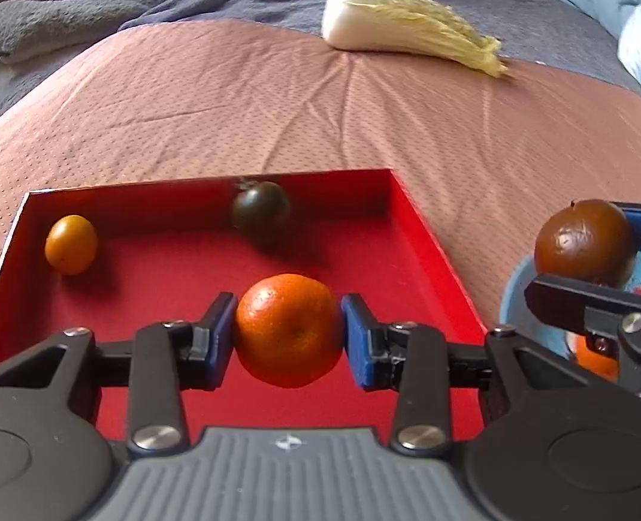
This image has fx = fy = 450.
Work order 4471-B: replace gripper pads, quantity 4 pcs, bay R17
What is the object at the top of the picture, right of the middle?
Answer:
It is a pale napa cabbage.
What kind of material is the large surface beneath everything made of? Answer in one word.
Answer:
Fabric
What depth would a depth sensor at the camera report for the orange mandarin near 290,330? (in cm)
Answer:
13.4 cm
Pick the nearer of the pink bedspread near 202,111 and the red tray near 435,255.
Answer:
the red tray
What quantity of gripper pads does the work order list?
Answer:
4 pcs
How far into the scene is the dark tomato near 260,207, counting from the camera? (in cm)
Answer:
25.3 cm
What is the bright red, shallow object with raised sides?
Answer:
A red tray or box
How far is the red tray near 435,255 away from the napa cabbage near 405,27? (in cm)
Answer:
32.9 cm
